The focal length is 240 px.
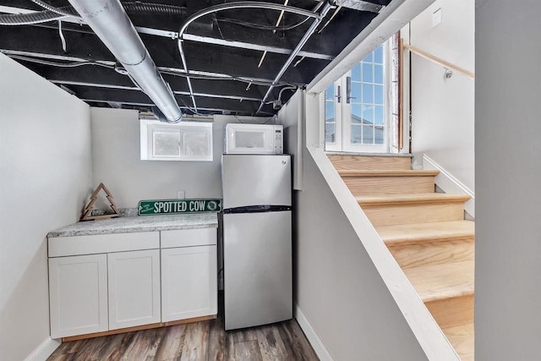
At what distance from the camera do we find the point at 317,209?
172cm

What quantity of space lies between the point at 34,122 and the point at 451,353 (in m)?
2.66

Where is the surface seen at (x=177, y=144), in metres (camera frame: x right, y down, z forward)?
(-1.10, -0.42, 2.79)

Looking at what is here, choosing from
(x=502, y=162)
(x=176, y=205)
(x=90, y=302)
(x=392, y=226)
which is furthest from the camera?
(x=176, y=205)

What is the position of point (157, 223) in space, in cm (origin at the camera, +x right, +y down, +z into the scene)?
(-102, 39, 213)

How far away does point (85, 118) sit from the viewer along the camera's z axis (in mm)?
2428

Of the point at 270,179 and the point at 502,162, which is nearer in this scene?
the point at 502,162

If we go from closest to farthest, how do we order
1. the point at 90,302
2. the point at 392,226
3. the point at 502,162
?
the point at 502,162 → the point at 392,226 → the point at 90,302

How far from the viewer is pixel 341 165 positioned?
2.05m

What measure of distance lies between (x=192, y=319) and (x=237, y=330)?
44 cm

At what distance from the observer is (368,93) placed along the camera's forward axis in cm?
319

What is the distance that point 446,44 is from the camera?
207 cm

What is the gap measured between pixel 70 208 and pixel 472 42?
3703 mm

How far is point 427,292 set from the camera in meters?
1.08

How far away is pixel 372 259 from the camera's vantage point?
1.09 meters

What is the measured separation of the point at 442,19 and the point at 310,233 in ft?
7.36

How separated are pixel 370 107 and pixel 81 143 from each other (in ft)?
11.1

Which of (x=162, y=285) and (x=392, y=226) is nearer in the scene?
(x=392, y=226)

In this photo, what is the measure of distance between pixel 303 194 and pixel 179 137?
170 cm

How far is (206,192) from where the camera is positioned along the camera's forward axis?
2826mm

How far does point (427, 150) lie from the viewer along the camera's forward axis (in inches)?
87.3

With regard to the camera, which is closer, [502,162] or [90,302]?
[502,162]

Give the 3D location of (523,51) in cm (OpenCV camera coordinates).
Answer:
(59, -30, 55)
